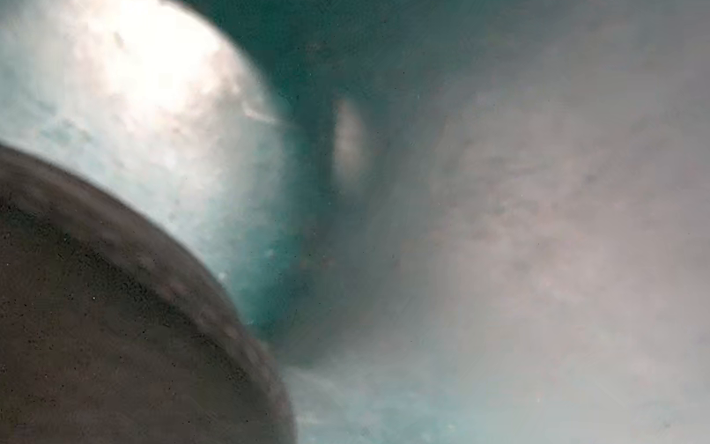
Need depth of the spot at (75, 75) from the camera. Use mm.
72mm
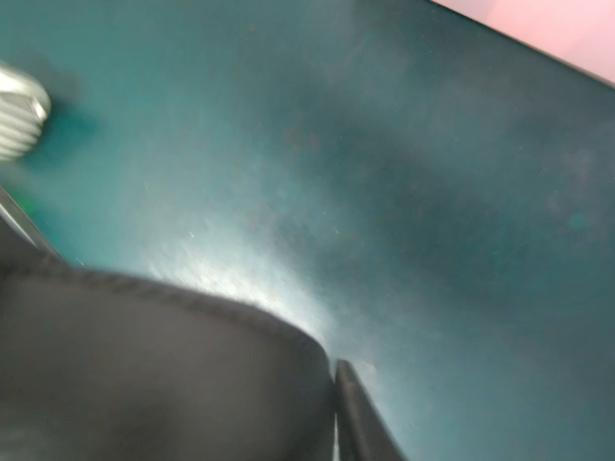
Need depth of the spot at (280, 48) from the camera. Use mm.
295mm
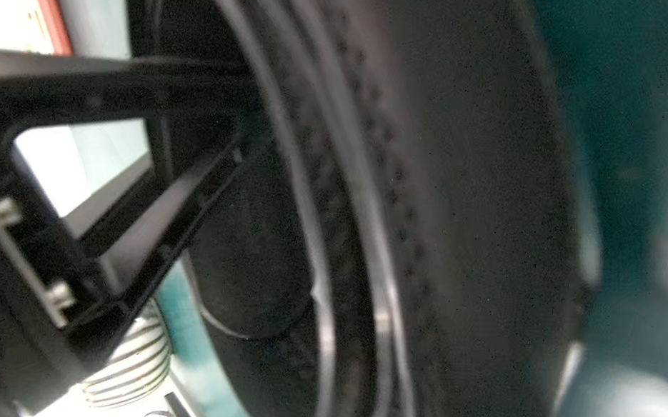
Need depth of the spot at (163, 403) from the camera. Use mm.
478mm
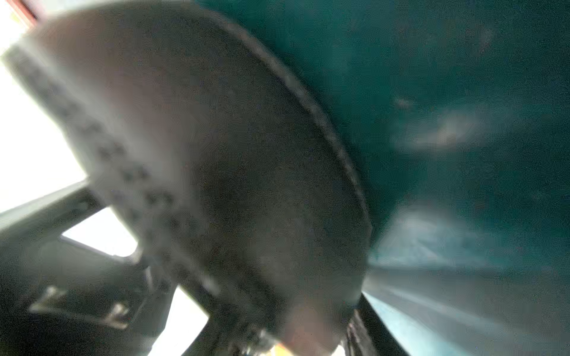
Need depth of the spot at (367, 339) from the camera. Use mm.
58mm
